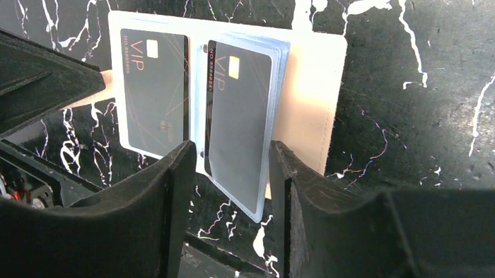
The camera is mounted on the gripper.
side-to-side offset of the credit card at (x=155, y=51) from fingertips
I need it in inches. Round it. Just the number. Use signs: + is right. -2
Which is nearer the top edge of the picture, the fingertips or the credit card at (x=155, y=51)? the credit card at (x=155, y=51)
